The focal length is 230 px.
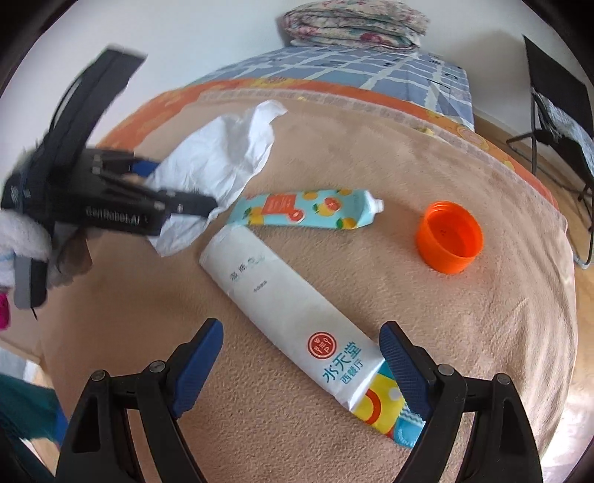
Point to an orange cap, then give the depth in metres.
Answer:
[449, 237], 0.140 metres

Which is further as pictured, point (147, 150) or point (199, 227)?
point (147, 150)

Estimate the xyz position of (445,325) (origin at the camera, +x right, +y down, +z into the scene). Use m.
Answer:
(0.090, 0.042, 0.116)

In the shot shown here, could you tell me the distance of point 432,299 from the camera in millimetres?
125

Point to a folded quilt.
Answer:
(353, 22)

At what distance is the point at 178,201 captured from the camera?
0.447 ft

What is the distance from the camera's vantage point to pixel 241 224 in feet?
0.501

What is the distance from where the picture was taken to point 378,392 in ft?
0.314

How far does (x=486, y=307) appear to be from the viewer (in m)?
0.116

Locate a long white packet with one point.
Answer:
(281, 297)

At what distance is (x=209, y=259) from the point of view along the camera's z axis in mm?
148

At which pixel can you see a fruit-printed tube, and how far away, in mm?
(300, 211), 152 mm

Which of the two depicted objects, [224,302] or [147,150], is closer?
[224,302]

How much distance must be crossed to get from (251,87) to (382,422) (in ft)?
1.794

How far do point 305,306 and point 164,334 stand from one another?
99 mm

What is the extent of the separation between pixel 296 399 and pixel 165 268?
0.131 metres

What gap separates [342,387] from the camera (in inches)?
3.87

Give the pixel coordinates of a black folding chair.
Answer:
(558,77)

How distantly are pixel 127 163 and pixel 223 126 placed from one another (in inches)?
3.81

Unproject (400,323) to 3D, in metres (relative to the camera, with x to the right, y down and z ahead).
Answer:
(0.059, 0.038, 0.121)

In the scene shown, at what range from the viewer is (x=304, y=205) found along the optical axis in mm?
156

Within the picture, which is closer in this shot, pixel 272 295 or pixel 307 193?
pixel 272 295
